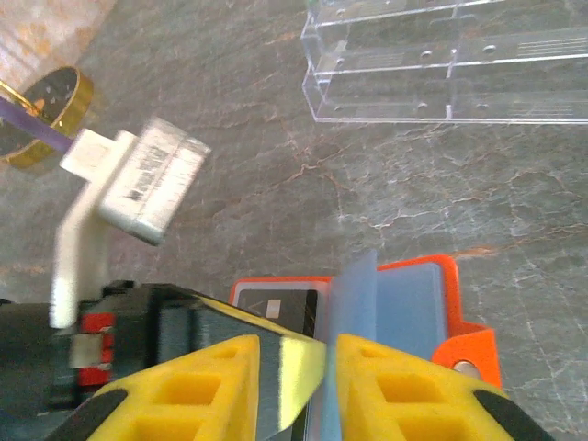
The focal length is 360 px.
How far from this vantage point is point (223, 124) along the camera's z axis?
1.066ft

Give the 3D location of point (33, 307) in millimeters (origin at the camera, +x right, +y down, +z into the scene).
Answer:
(-95, 32, 128)

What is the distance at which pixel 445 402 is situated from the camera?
62mm

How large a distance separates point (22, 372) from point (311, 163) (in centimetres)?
20.1

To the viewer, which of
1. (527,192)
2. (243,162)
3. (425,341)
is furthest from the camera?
(243,162)

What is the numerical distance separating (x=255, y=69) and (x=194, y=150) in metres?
0.241

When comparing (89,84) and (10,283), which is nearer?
(10,283)

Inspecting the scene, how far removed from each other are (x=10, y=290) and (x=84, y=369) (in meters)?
0.326

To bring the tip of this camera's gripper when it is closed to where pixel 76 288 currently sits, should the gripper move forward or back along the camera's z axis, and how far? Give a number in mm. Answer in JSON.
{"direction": "forward", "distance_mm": 26}

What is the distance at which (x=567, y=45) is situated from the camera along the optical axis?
194 mm

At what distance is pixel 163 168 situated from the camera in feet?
0.420

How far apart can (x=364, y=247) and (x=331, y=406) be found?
0.292 feet

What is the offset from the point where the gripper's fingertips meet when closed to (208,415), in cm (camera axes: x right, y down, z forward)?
(-1.5, -0.3, -3.5)

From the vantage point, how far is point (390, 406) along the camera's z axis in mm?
60

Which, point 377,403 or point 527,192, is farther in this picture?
point 527,192

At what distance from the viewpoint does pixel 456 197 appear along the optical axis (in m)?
0.208

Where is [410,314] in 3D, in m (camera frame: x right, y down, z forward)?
(0.051, 0.044, 0.161)

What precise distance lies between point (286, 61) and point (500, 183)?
0.716 ft

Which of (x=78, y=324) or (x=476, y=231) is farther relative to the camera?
(x=476, y=231)

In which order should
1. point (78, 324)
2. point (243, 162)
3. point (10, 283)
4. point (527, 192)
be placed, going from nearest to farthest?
point (78, 324)
point (527, 192)
point (243, 162)
point (10, 283)

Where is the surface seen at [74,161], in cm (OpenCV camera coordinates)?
(-8.1, -2.0, 13.0)

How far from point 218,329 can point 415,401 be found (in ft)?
0.252

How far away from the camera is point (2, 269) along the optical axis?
0.366m

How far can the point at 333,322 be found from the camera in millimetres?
190

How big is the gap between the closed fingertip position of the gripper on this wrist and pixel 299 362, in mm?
55

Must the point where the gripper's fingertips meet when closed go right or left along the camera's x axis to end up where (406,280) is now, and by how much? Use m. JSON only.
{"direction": "right", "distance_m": 0.051}

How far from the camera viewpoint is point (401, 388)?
2.87 inches
